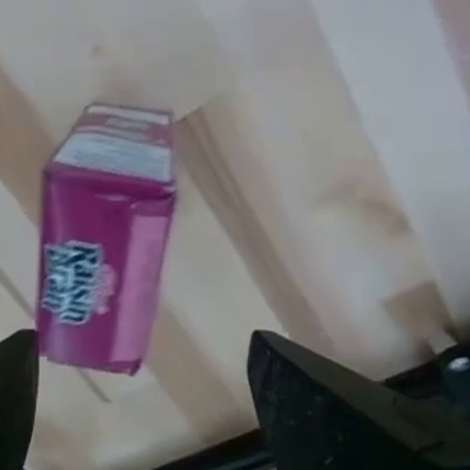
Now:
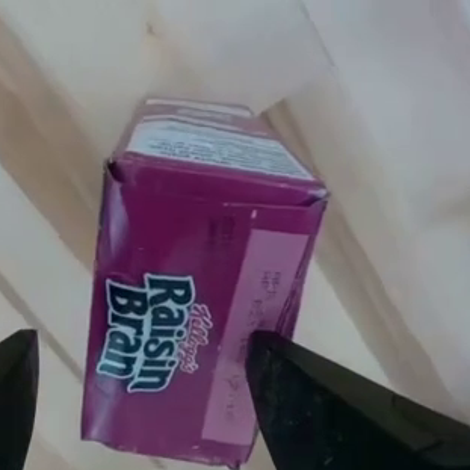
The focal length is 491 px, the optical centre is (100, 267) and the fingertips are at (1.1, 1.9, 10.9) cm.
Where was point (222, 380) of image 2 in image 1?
[123, 320]
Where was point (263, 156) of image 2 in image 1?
[147, 163]
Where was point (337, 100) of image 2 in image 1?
[240, 109]
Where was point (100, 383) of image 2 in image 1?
[42, 315]
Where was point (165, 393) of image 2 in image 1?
[85, 325]
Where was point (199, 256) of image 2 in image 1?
[103, 231]
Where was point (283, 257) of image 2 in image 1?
[154, 233]
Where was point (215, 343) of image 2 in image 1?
[118, 293]
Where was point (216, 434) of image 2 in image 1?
[122, 356]
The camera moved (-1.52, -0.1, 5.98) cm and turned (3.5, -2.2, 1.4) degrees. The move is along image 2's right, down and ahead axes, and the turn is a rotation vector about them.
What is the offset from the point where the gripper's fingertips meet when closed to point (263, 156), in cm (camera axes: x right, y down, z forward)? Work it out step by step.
In image 1: (147, 163)
Lens distortion: small
With the camera's turn undone = (147, 163) rotated by (-3.5, 2.2, -1.4) degrees = (163, 192)
Parallax in x = 163 - 263 = -100 px
Pixels from centre = 163 - 100 = 63 px
Depth = (focal length · move right - pixels from centre · move ahead) / parallax = (491 · (-1.52) - 63 · 5.98) / (-100) = (-746.32 - 376.74) / (-100) = -1123.06 / (-100) = 11.2 cm
Right of the camera = (x - centre x) · depth / focal length = (263 - 100) · 11.2 / 491 = 3.7 cm
Down from the camera = (y - centre y) · depth / focal length = (156 - 267) · 11.2 / 491 = -2.5 cm
Offset = (right, down, depth) - fingertips = (3.7, -2.5, 11.2) - (1.1, 1.9, 10.9) = (2.6, -4.4, 0.3) cm
Between the fingers? no
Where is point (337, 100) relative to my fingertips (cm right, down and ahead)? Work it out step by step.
In image 1: (240, 109)
Lens distortion: small
With the camera's turn undone = (240, 109) rotated by (-3.5, 2.2, -1.4) degrees = (254, 136)
Parallax in x = 254 - 337 = -83 px
Pixels from centre = 254 - 100 = 154 px
Depth = (focal length · move right - pixels from centre · move ahead) / parallax = (491 · (-1.52) - 154 · 5.98) / (-83) = (-746.32 - 920.92) / (-83) = -1667.24 / (-83) = 20.1 cm
Right of the camera = (x - centre x) · depth / focal length = (337 - 100) · 20.1 / 491 = 9.7 cm
Down from the camera = (y - centre y) · depth / focal length = (100 - 267) · 20.1 / 491 = -6.8 cm
Offset = (right, down, depth) - fingertips = (9.7, -6.8, 20.1) - (1.1, 1.9, 10.9) = (8.6, -8.7, 9.2) cm
Between the fingers? no
